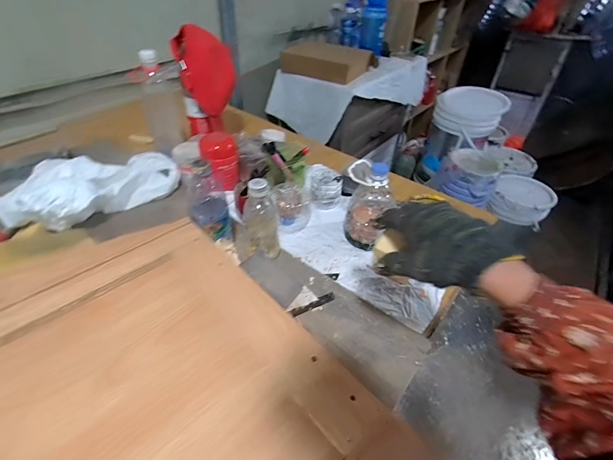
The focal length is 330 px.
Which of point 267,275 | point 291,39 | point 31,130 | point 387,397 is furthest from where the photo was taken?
point 291,39

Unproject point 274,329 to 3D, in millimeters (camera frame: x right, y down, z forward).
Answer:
(-32, 98, 327)

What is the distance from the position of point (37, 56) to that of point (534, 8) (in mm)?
2472

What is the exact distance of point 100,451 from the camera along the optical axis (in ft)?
0.842

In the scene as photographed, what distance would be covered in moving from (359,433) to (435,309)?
36.5 centimetres

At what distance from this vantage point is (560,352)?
0.274 metres

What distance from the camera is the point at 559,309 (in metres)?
0.282

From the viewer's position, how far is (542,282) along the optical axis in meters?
0.298

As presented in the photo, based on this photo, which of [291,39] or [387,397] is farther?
[291,39]

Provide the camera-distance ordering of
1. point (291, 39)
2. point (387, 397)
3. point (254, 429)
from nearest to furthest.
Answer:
1. point (254, 429)
2. point (387, 397)
3. point (291, 39)

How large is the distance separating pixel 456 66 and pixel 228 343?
2764 millimetres

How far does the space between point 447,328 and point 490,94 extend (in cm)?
107.5

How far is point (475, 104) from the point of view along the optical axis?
5.084 ft

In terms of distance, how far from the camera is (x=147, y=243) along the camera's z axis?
1.372 ft

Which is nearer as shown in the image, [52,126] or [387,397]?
[387,397]

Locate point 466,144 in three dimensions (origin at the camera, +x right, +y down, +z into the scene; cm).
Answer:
(74.1, -39.6, 156.0)

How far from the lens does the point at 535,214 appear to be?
1.646m

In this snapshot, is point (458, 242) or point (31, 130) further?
point (31, 130)

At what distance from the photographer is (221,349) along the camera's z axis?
320 millimetres

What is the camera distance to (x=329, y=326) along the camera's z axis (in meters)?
0.532

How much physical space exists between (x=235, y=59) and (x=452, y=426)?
1.647 meters

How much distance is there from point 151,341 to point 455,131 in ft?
5.310

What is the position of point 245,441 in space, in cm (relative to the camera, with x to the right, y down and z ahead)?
(-5.0, 17.3, 26.9)
